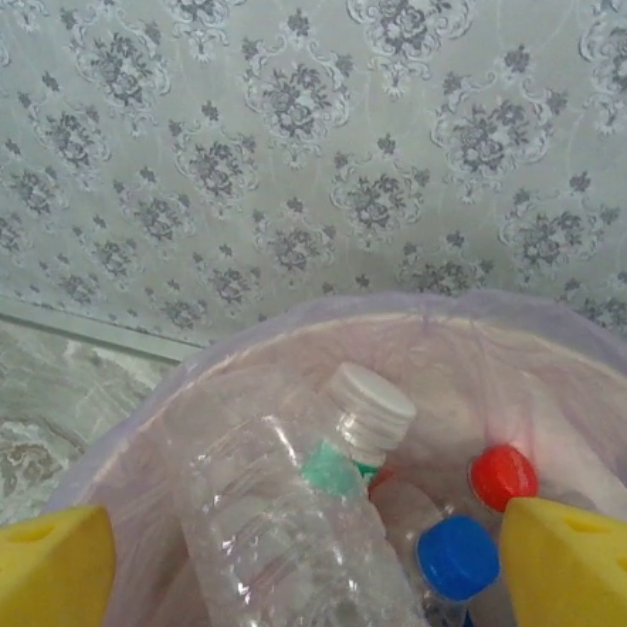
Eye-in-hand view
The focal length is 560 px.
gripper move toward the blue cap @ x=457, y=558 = right: 6 cm; down: 12 cm; forward: 10 cm
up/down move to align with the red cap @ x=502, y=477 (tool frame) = down: 12 cm
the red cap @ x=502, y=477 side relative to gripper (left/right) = right
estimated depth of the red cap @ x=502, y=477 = 27 cm
